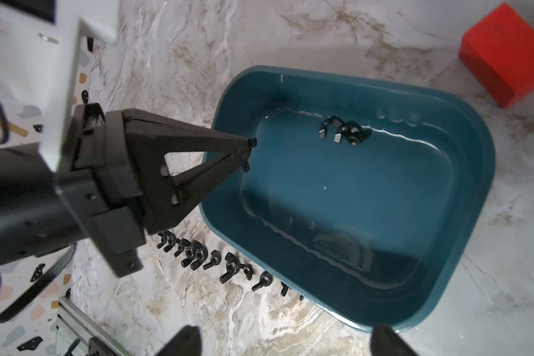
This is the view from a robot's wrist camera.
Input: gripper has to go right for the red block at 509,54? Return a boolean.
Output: True
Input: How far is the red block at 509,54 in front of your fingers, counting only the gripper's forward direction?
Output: ~126 mm
